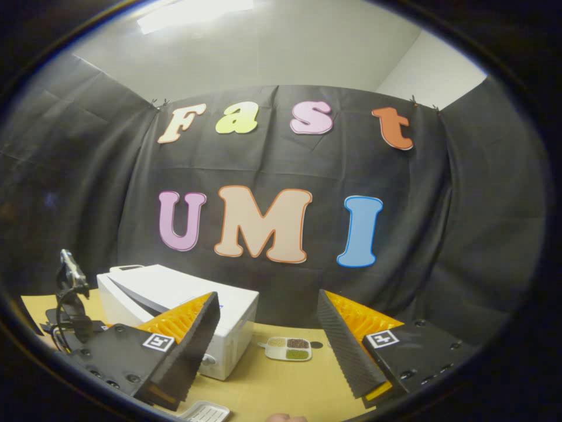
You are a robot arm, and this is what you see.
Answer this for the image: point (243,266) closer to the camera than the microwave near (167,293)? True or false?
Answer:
false
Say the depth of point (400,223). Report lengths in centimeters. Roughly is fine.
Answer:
64
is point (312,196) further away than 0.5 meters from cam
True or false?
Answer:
true
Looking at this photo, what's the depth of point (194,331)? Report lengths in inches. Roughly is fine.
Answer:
3
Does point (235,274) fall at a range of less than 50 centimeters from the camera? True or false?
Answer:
false
